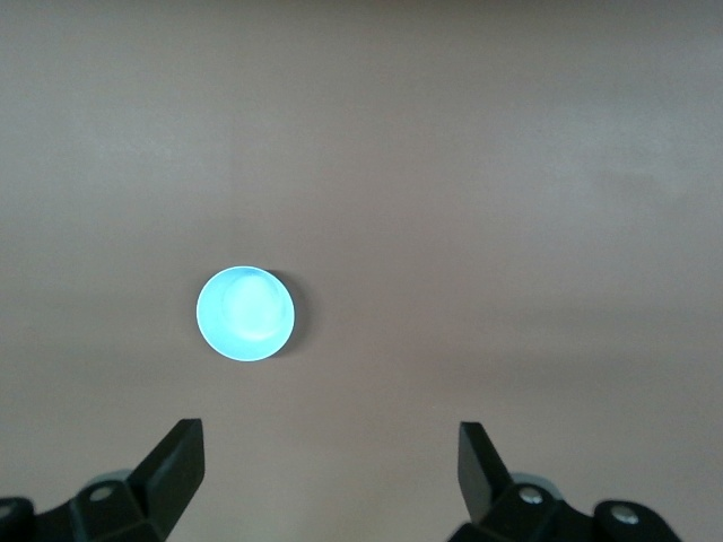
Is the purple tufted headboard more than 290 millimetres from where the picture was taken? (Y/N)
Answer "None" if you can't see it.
None
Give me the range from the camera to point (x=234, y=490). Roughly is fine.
about 610 millimetres
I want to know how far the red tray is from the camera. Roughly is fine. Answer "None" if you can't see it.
None
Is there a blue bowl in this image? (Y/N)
Y
